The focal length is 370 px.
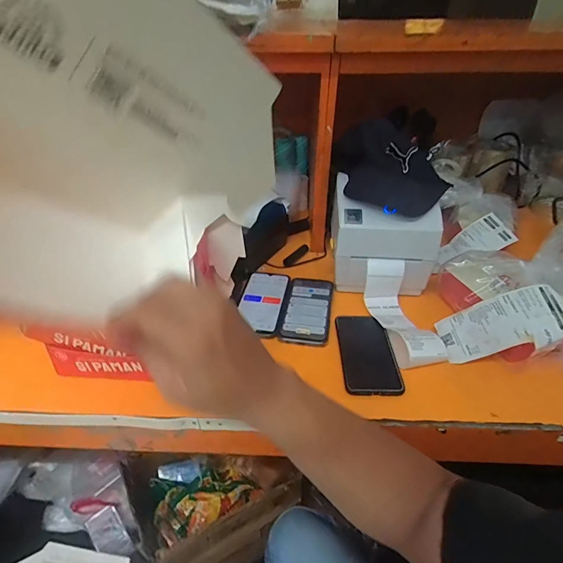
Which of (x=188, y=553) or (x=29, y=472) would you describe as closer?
(x=188, y=553)

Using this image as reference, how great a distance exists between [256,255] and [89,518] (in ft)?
2.786

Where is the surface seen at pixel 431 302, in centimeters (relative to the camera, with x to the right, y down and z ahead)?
(27.1, 3.8, 67.5)

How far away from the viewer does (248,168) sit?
0.313 m

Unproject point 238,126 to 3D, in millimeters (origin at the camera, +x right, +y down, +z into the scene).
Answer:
(-32, -117, 280)

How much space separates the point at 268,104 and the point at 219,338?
16.9cm

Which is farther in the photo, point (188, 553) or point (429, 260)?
point (188, 553)

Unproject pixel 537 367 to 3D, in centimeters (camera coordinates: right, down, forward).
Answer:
(36.2, 12.1, 52.6)

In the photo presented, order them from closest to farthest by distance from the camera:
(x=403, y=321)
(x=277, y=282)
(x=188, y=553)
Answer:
1. (x=403, y=321)
2. (x=277, y=282)
3. (x=188, y=553)

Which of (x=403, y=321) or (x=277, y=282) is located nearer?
(x=403, y=321)

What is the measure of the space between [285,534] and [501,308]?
506 millimetres

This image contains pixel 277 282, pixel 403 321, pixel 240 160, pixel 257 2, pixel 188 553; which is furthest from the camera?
pixel 188 553

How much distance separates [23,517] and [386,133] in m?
1.352

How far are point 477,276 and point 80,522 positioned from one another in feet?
3.740

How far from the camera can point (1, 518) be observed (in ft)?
3.371

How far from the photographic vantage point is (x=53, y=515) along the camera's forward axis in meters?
1.014

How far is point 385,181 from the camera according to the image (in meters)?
0.662

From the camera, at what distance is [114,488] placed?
0.987 m

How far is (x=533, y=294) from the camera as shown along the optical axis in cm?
53.4

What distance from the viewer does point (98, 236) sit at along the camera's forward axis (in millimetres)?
319

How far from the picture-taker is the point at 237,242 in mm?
508

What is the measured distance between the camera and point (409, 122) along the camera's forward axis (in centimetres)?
102.0

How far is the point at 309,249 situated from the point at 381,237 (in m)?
0.245
